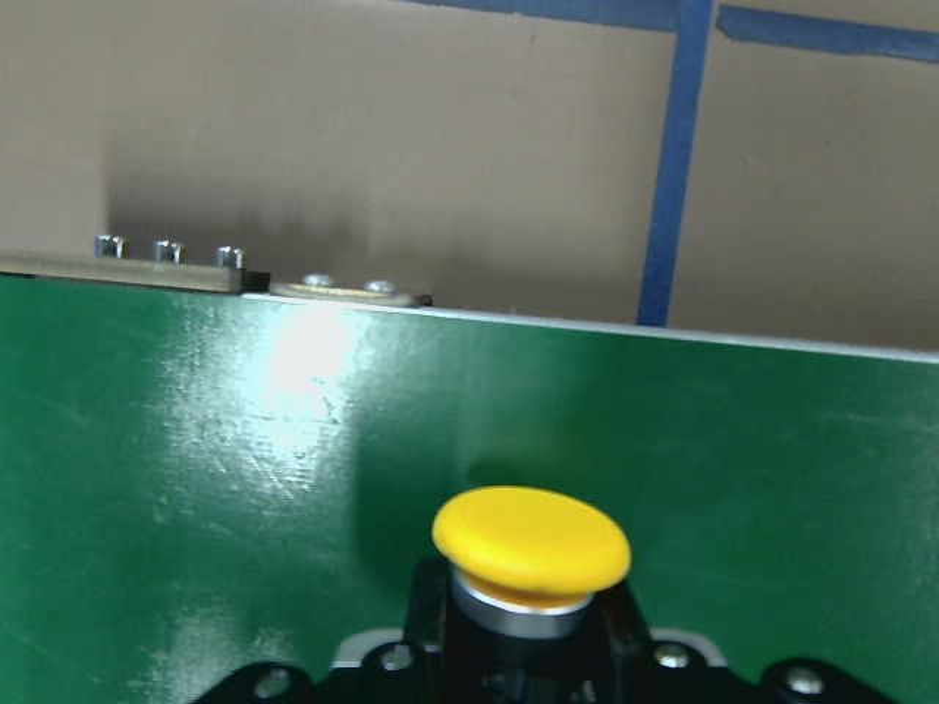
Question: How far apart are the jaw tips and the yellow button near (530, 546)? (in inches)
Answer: 1.3 in

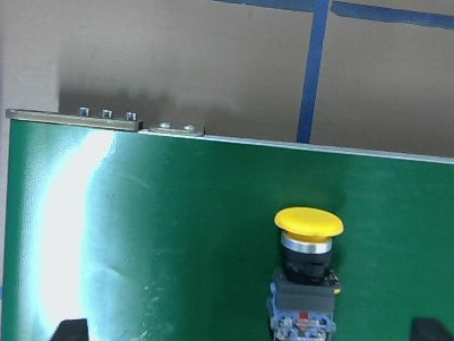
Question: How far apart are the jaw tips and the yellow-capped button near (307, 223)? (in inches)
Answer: 6.2 in

